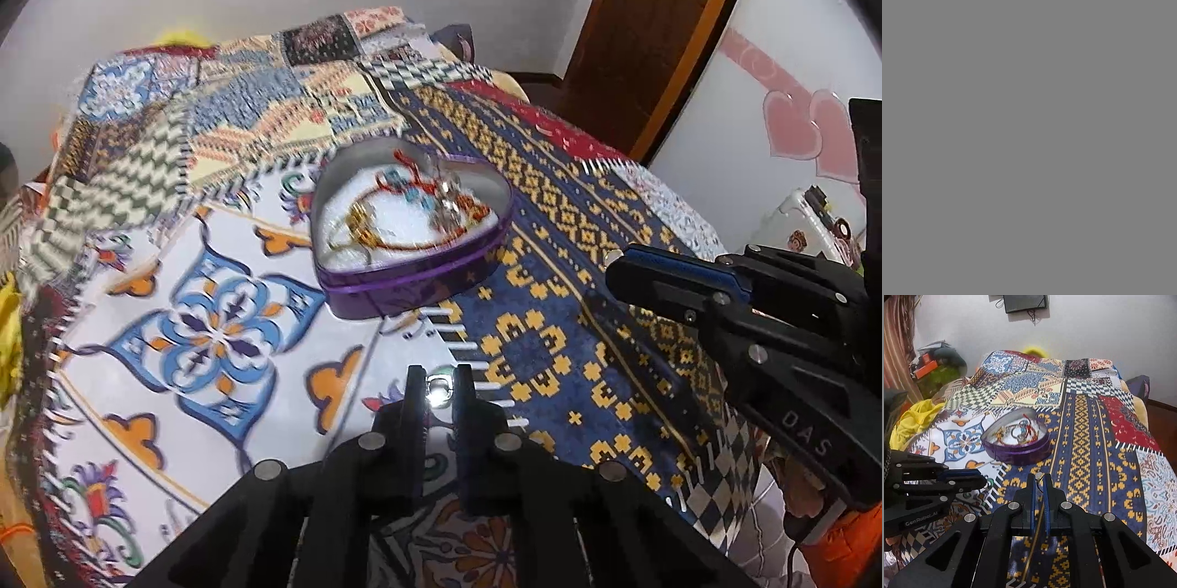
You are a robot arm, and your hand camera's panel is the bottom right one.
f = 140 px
Q1. distance from camera to pixel x=996, y=401 in cm?
A1. approx. 32.9 centimeters

Q2. Quick one: depth of the patchwork bedspread @ x=1086, y=452 in cm?
A2. approx. 17.9 centimeters

Q3. between pixel x=984, y=521 and pixel x=1001, y=400 which is further from camera
A3. pixel x=1001, y=400

Q4. Find the distance between pixel x=921, y=434 and the camera. Give it in cm.
A4. approx. 23.3 centimeters

Q5. Depth of pixel x=939, y=399 from the viewer in cm?
A5. approx. 92.6 centimeters

Q6. Do you think pixel x=1057, y=540 or pixel x=959, y=364 is closer to the camera?
A6. pixel x=1057, y=540

Q7. Please give distance of pixel x=921, y=434 from pixel x=959, y=364. Give it in cm.
A7. approx. 165.4 centimeters

Q8. how far pixel x=984, y=521 from the patchwork bedspread @ x=1086, y=452
Give it in cm.
A8. approx. 15.4 centimeters

